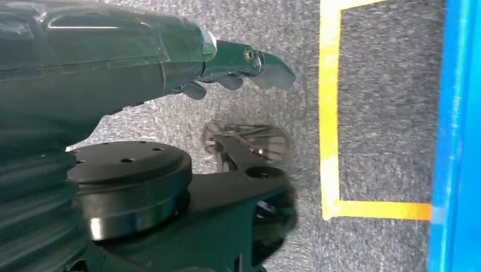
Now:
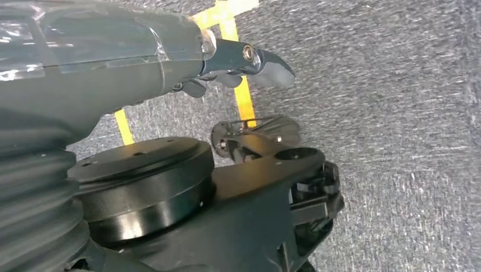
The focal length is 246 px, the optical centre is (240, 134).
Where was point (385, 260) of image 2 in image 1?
out of view
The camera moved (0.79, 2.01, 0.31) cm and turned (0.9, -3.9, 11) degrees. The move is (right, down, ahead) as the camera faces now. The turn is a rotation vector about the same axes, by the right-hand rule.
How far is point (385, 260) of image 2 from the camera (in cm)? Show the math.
Match in image 1: out of view, so can't triangulate
Depth by eye ~ 53.5 cm
